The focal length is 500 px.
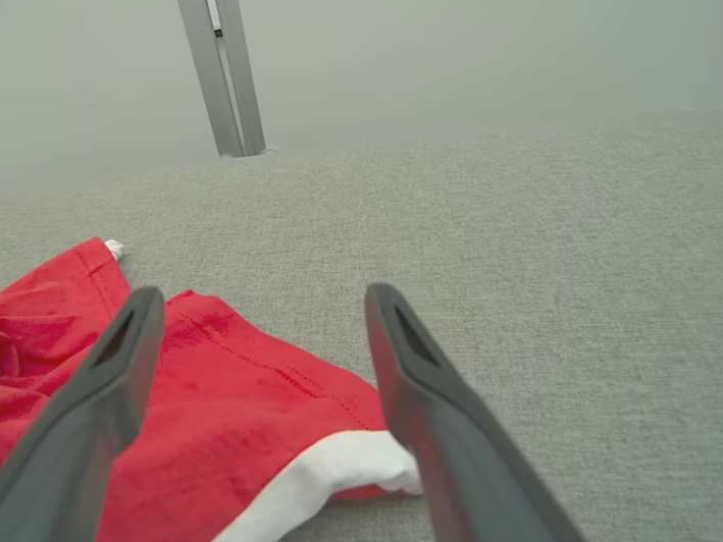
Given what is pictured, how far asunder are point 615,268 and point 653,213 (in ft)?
0.192

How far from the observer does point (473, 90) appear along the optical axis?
0.720m

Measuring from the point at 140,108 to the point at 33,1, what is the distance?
0.203 metres

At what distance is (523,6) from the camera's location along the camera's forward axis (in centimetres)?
66.0

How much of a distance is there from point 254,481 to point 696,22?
2.520 ft

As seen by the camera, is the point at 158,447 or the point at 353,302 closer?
the point at 158,447

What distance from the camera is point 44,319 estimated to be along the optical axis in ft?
0.732

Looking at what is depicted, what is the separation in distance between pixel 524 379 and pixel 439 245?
0.096m

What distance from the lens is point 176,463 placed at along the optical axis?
0.505ft

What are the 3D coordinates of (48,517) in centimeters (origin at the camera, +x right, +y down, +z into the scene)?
(-3.7, 3.0, 5.5)

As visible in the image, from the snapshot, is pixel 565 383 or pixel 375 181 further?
pixel 375 181

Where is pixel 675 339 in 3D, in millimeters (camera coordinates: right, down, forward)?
(125, 28, 236)

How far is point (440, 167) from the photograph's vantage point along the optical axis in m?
0.379

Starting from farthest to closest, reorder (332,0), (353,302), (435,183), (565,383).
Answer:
(332,0) → (435,183) → (353,302) → (565,383)

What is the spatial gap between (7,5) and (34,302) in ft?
2.068

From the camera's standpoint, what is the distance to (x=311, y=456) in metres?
0.159

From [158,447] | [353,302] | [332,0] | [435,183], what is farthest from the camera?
[332,0]

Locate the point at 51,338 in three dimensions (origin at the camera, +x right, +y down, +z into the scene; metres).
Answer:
(-0.149, 0.034, 0.220)

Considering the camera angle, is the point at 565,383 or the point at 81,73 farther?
the point at 81,73

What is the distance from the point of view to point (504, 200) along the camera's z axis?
0.331 metres

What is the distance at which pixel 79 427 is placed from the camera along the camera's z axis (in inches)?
2.61

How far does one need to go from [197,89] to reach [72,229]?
42.6 centimetres

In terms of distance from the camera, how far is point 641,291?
0.260 m
